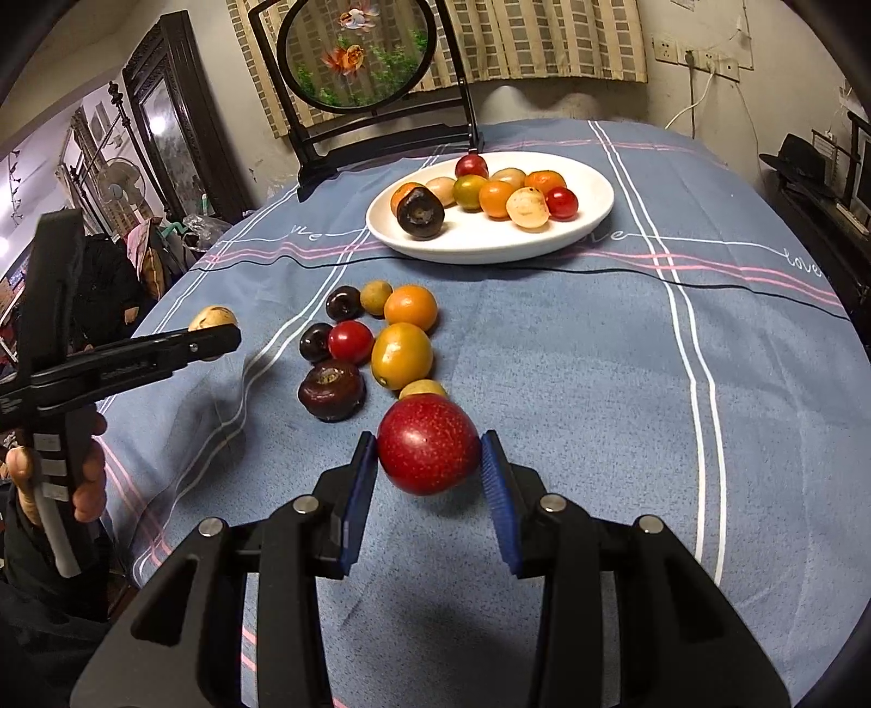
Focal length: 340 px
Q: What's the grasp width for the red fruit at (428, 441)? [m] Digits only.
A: 0.035
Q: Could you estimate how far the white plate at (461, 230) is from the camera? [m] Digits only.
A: 0.313
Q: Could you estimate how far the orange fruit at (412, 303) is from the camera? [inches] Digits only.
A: 8.7
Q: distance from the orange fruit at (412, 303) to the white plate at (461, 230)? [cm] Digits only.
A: 13.5
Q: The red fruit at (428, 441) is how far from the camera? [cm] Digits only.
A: 10.6
